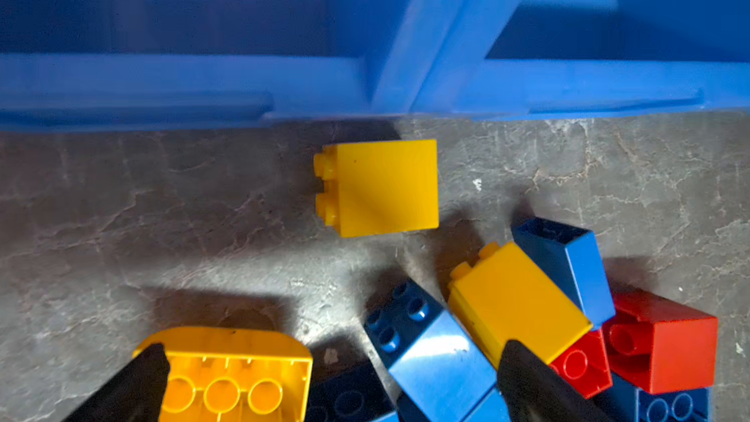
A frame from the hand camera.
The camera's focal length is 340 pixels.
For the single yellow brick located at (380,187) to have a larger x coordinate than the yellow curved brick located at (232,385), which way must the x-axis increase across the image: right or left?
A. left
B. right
B. right
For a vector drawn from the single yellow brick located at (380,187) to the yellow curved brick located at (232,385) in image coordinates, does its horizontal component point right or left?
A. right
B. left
B. left
